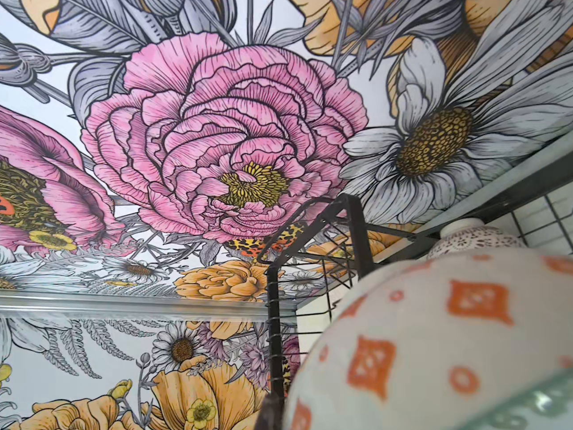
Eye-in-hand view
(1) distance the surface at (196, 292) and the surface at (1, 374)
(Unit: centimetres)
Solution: about 38.7 cm
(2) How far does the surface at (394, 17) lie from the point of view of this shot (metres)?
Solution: about 0.240 m
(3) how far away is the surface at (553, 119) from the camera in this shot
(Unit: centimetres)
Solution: about 34.3 cm
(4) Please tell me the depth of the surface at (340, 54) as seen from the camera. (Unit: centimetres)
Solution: about 26.2 cm
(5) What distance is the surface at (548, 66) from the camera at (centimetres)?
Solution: about 28.5 cm
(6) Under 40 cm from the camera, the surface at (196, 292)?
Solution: no
